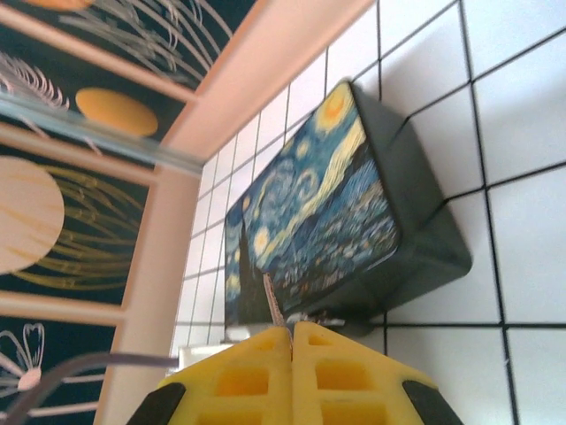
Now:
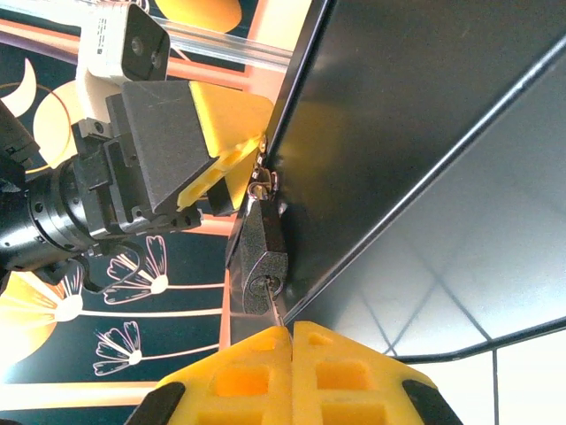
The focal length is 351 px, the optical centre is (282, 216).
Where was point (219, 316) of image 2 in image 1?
[93, 411]
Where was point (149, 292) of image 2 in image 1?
[16, 389]
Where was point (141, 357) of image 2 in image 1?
out of view
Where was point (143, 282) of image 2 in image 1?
[10, 376]
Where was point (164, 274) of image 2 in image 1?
[37, 367]
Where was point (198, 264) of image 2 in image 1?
[79, 355]
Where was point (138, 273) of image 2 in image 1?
[6, 366]
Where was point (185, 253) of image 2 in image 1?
[66, 344]
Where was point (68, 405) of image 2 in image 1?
out of view
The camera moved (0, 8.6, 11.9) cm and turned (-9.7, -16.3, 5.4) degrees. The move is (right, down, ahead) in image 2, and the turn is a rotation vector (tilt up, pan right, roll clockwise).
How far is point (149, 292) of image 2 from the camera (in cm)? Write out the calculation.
In image 1: (16, 389)
Lens distortion: small
Corrected for the turn = (16, 389) rotated by (9.7, 16.3, -5.4) degrees = (170, 317)
Parallax in y = 317 - 292 = 25 px
Pixels from centre = 317 - 216 = 101 px
Depth = (focal length × move down - pixels from centre × move ahead) / parallax = (351 × 8.6 - 101 × 11.9) / 25 = (3018.6 - 1201.9) / 25 = 1816.7 / 25 = 72.7 cm
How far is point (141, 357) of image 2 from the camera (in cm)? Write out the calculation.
In image 1: out of view, so can't triangulate
Estimated depth ≈ 69.5 cm
